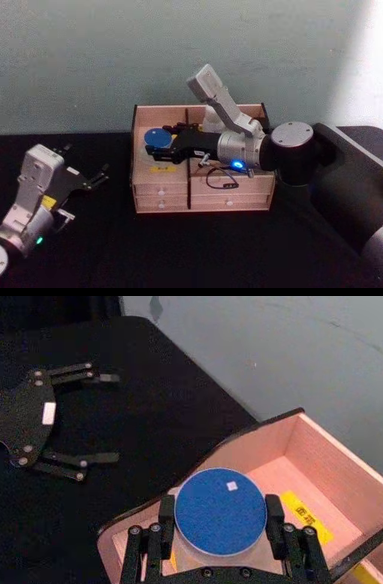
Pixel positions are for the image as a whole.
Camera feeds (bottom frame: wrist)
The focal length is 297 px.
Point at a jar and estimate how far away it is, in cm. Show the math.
Position in the image: (219, 513)
Edges: (175, 521), (265, 515)
Size in pixels = sqrt((265 - 175)**2 + (521 - 515)**2) = 90 px
Real size ~ 4.5 cm
Distance = focal length * real size / size in pixels = 297 * 4.5 / 90 = 14.8 cm
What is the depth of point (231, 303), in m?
0.434
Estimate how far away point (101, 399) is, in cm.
46.9
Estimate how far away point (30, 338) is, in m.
0.603
